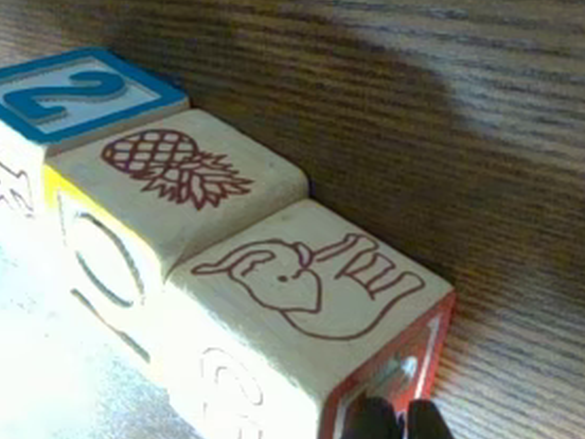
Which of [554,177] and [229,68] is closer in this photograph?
[554,177]

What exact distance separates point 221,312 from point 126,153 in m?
0.036

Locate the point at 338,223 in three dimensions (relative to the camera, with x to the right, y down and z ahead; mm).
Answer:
(8, 1, 109)

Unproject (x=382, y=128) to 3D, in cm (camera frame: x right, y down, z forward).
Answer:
(1.4, -1.4, 10.1)

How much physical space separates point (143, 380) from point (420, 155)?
130 millimetres

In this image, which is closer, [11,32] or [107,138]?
[107,138]

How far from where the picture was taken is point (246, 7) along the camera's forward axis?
11.2 cm

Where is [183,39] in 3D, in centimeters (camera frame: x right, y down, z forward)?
(-1.9, -3.3, 12.7)

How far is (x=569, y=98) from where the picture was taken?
78mm

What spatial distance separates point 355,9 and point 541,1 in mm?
29

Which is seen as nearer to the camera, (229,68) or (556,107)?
(556,107)

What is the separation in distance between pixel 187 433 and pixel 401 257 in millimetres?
114

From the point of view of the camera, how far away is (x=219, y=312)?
9.2 cm

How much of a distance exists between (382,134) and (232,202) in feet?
0.082

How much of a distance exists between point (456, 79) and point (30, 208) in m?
0.074

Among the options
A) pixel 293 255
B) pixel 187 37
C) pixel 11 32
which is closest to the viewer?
pixel 293 255

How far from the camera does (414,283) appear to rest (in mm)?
99

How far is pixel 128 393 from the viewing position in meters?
0.212

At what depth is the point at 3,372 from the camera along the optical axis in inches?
11.62

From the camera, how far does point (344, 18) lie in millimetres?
98

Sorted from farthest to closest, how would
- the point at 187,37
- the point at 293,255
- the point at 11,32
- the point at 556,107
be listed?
the point at 11,32 > the point at 187,37 > the point at 293,255 > the point at 556,107

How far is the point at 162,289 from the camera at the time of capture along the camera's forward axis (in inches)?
3.91

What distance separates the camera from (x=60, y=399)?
258 mm
